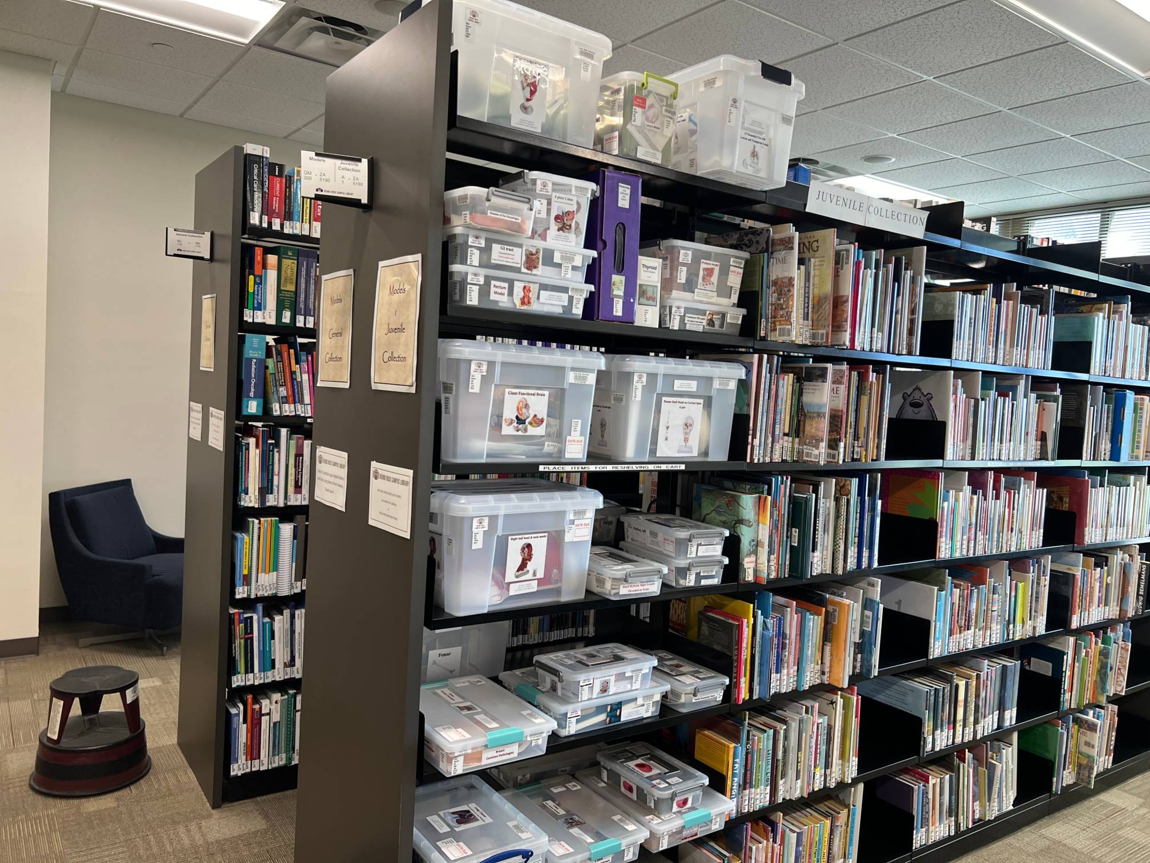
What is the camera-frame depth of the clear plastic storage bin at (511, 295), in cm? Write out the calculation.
Edge pixels: (447, 283), (584, 303)
Actual span parallel to the image plane ≈ 31.1 cm
Span in the image = √((584 − 447)² + (303 − 283)²) = 138 px
Focal length ≈ 820 px
Depth = focal length × actual span / span in the image = 820 × 31.1 / 138 = 184.8 cm
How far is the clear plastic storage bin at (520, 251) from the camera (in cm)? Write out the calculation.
Edge pixels: (445, 237), (595, 258)
Actual span parallel to the image plane ≈ 33.7 cm
Span in the image = √((595 − 445)² + (258 − 237)²) = 151 px
Depth = focal length × actual span / span in the image = 820 × 33.7 / 151 = 183.0 cm
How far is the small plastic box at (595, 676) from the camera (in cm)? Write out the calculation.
Edge pixels: (539, 682), (656, 660)
Actual span parallel to the image plane ≈ 30.8 cm
Span in the image = √((656 − 539)² + (682 − 660)²) = 119 px
Depth = focal length × actual span / span in the image = 820 × 30.8 / 119 = 212.2 cm
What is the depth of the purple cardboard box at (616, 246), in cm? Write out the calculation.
Edge pixels: (615, 170), (609, 321)
Actual span parallel to the image plane ≈ 36.7 cm
Span in the image = √((615 − 609)² + (321 − 170)²) = 151 px
Depth = focal length × actual span / span in the image = 820 × 36.7 / 151 = 199.3 cm
